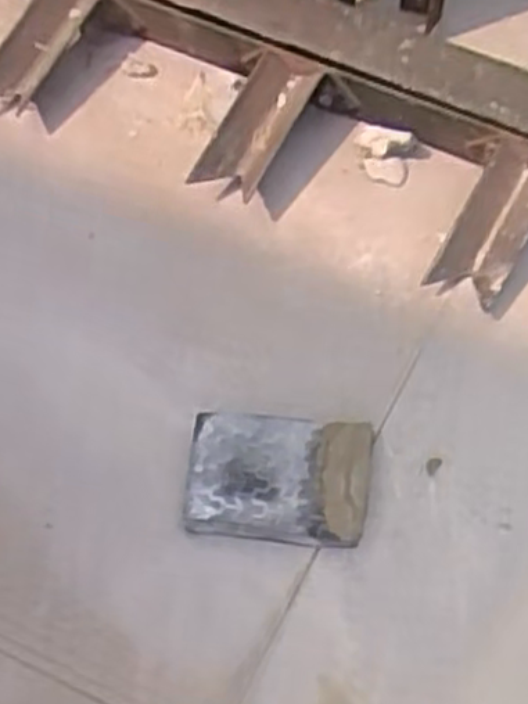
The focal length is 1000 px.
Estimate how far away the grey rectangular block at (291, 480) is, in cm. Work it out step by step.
Endpoints: (185, 480), (371, 480)
Physical span ~ 9.0 cm
Span in pixels = 371 - 185 = 186 px
Distance = focal length * physical span / span in pixels = 1000 * 9.0 / 186 = 48.4 cm
